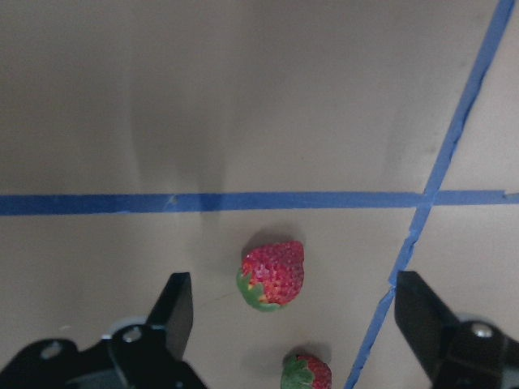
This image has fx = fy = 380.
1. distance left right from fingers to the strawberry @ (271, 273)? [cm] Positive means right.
-0.9
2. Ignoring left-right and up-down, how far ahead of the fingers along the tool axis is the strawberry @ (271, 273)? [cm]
1.7
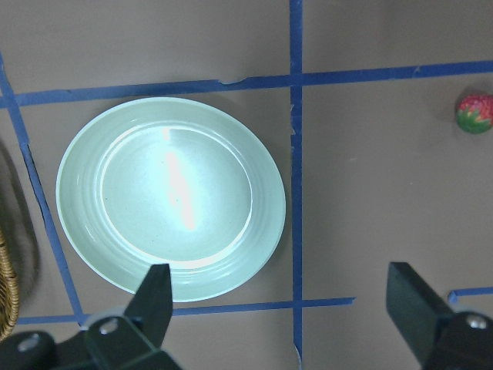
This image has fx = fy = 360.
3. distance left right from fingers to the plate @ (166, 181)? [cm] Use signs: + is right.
-9.2
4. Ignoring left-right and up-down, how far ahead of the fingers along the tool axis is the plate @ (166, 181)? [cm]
16.7
